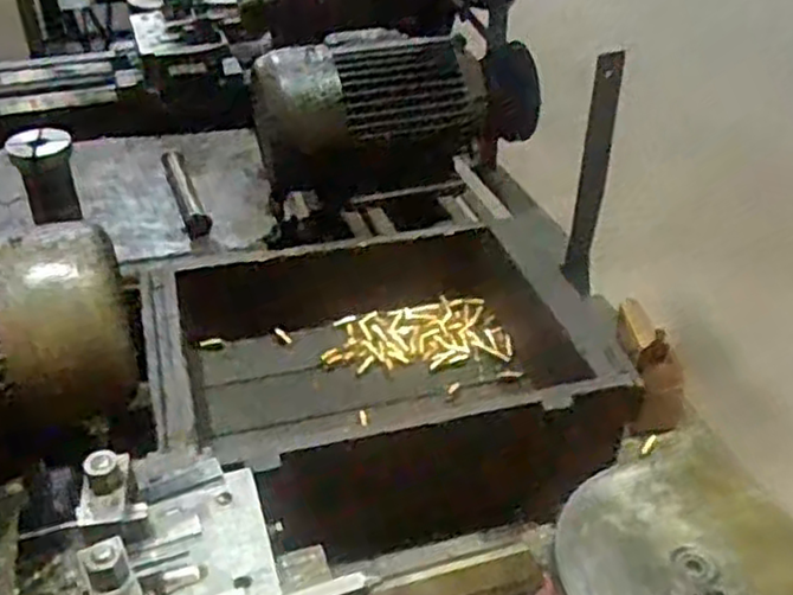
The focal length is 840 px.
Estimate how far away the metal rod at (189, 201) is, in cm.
101.2
